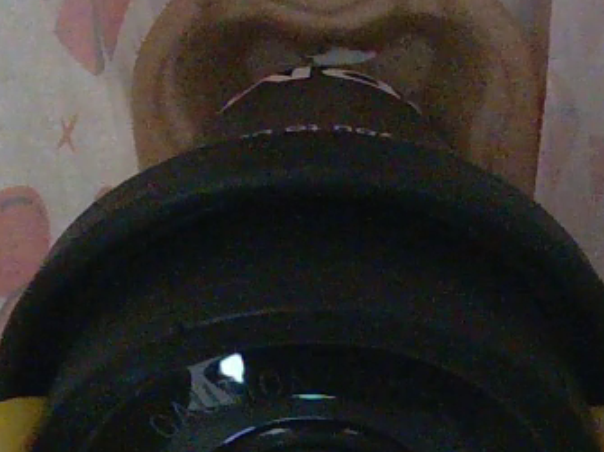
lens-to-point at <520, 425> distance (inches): 2.9
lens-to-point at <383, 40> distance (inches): 7.1
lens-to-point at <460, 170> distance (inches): 3.3
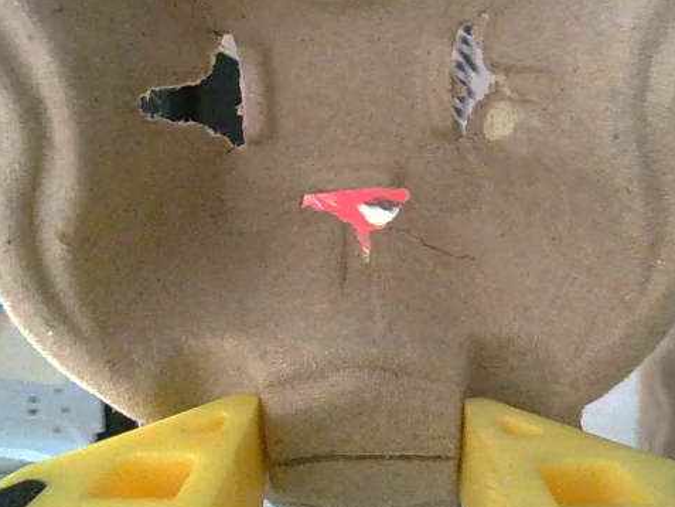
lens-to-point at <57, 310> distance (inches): 3.2
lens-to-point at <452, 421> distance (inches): 3.4
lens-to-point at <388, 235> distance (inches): 3.9
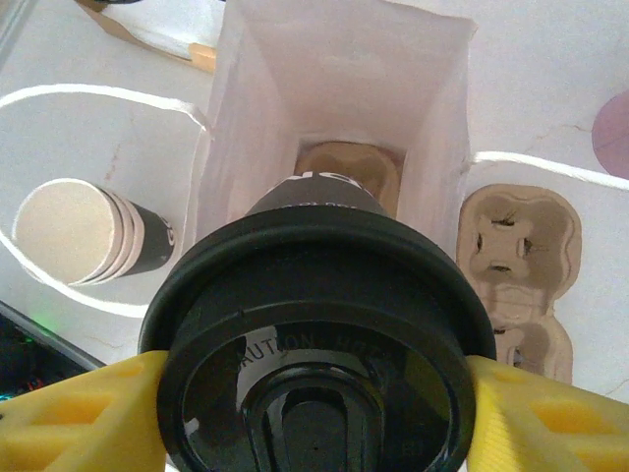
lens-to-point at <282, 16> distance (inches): 7.3
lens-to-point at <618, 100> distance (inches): 15.1
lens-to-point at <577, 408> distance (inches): 2.7
